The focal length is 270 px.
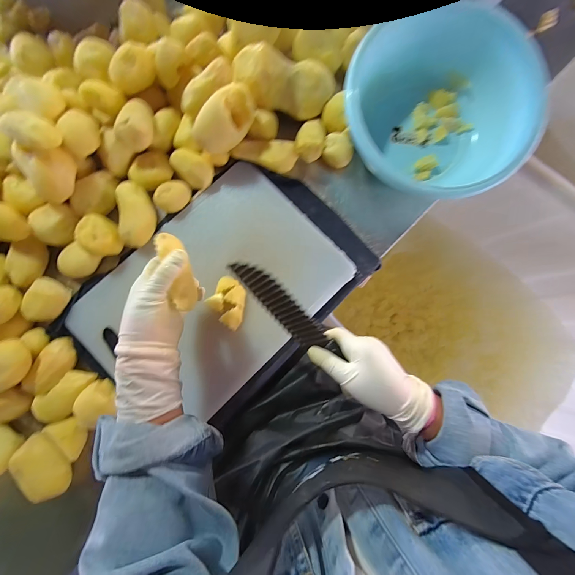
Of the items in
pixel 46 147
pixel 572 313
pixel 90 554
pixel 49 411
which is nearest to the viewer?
pixel 90 554

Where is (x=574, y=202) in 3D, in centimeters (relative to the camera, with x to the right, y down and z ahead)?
(70.4, -20.8, 65.0)

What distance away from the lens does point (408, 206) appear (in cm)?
44.8

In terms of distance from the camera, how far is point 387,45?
0.424 m

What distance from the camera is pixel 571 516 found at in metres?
0.171

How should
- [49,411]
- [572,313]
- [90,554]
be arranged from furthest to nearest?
[572,313] → [49,411] → [90,554]

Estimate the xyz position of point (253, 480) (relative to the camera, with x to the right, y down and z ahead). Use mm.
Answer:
(-48, 275, 378)

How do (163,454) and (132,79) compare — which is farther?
(132,79)

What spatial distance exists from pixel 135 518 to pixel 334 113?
22.92 inches

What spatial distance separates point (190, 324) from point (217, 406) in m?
0.130

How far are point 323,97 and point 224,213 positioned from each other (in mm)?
253

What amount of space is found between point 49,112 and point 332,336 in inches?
18.98

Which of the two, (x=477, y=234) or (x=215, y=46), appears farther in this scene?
(x=477, y=234)

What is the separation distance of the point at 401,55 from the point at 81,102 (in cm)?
51.1

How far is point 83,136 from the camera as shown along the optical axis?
1.258 feet

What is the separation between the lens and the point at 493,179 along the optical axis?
0.388 meters

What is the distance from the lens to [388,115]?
45.9 cm

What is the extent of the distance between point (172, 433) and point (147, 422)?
2.6 centimetres

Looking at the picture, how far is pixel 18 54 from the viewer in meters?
0.405

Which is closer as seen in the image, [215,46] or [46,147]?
[46,147]

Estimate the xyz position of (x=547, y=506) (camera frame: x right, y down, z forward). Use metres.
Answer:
(0.179, 0.151, 0.183)

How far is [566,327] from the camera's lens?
0.857 meters

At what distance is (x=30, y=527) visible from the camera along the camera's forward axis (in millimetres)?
421
